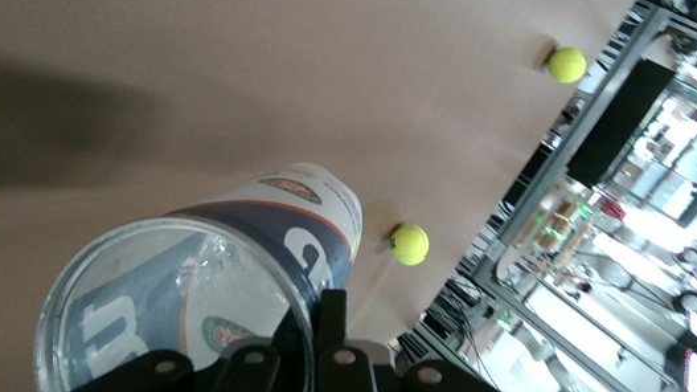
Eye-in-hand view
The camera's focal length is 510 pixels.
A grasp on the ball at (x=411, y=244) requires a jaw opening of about 63 mm.
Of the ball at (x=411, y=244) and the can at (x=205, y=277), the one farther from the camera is the ball.
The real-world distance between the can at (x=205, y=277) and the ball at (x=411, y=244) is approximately 688 mm.
